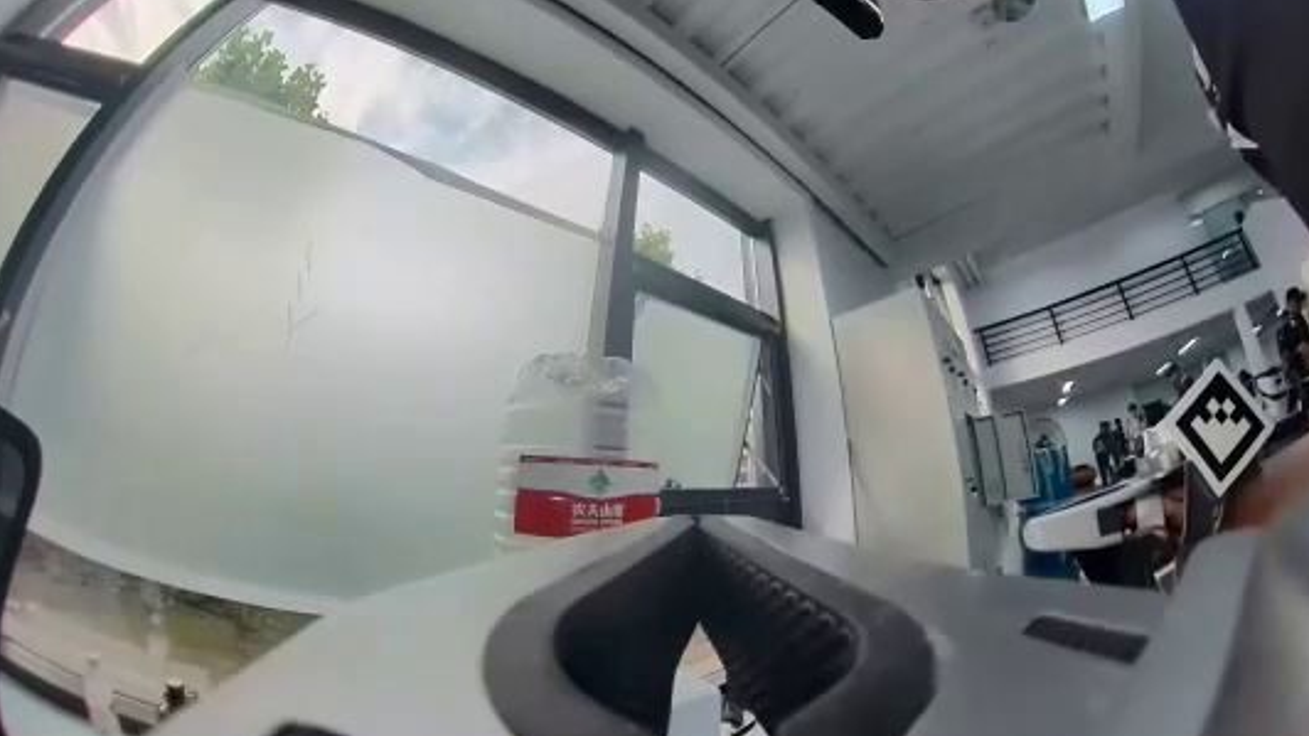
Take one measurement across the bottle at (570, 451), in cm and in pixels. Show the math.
Physical size ≈ 21.2 cm
Edge pixels: (500, 451), (655, 451)
Size in pixels = 655 − 500 = 155 px
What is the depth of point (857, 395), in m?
1.416
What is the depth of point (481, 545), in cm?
77.7
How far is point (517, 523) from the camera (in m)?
0.406
